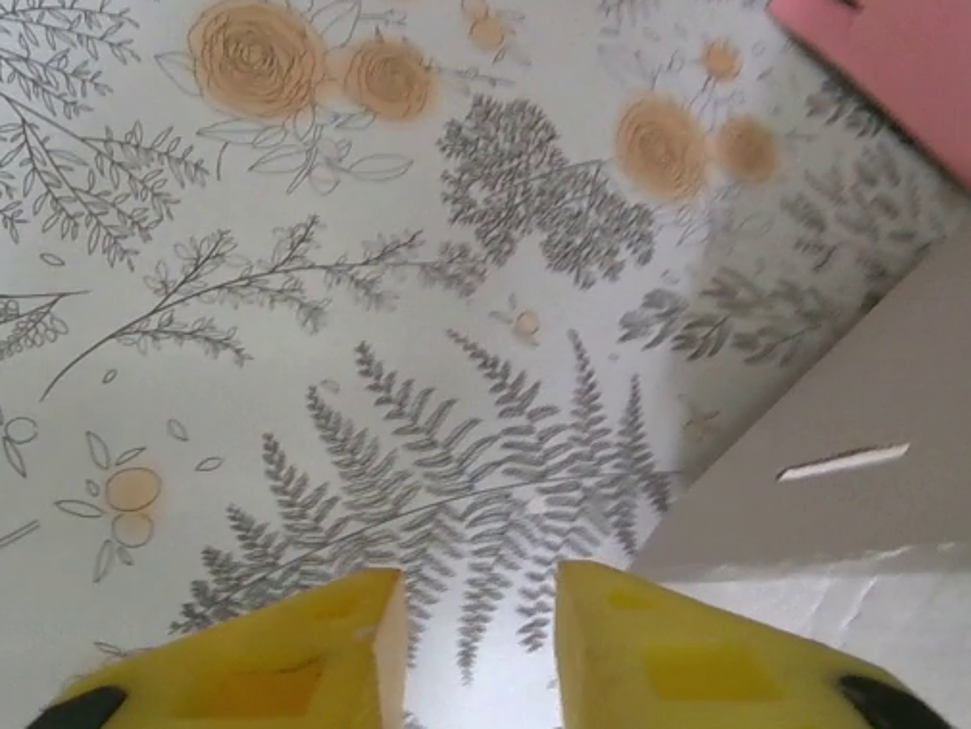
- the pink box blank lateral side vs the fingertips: right
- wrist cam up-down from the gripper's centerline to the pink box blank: up: 4.7 cm
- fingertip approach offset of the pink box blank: 29.2 cm
